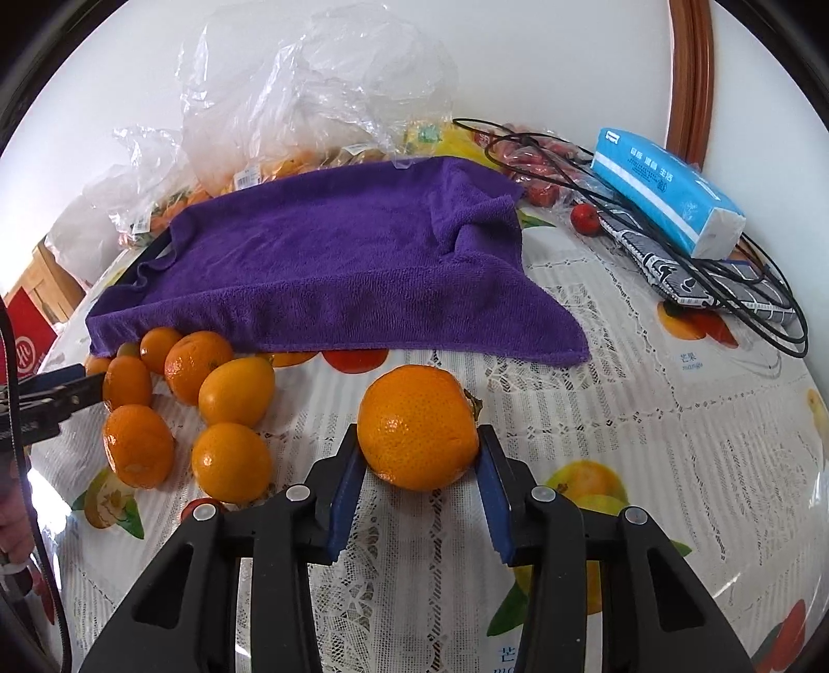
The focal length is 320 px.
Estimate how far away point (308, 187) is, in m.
0.29
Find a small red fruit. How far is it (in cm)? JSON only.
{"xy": [585, 223], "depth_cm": 22.4}
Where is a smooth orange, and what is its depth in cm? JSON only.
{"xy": [415, 417], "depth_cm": 9.4}
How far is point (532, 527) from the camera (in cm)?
6.4
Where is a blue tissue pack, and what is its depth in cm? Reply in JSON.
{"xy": [620, 150], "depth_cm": 21.6}
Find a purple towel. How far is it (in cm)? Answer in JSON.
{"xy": [369, 255], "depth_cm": 21.4}
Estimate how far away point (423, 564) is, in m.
0.10
